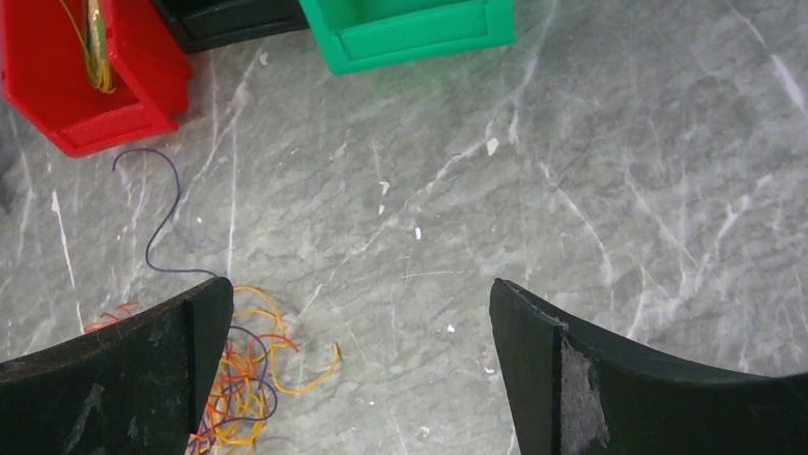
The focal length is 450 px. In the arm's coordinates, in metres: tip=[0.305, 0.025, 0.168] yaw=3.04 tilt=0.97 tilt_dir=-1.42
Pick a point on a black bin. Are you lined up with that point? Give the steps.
Black bin: pixel (214, 17)
Where the gripper would land if lowered straight down: (453, 273)
Gap right in the picture ≈ -0.163 m
Gap up in the picture ≈ 0.184 m
Picture right, in the arm's axes = (cos(yaw), sin(yaw)) = (cos(3.04), sin(3.04)) = (-0.995, 0.101)
Picture up, in the arm's axes = (-sin(yaw), cos(yaw)) = (-0.101, -0.995)
Move = gap right × picture right + gap up × picture up = -0.163 × (-0.995, 0.101) + 0.184 × (-0.101, -0.995) = (0.144, -0.200) m
New position = tip + move = (0.305, 0.025) + (0.144, -0.200) = (0.449, -0.175) m
Length of the move = √(0.144² + (-0.200)²) = 0.246 m
Lined up (within 0.02 m)? 0.246 ≥ 0.02, so no
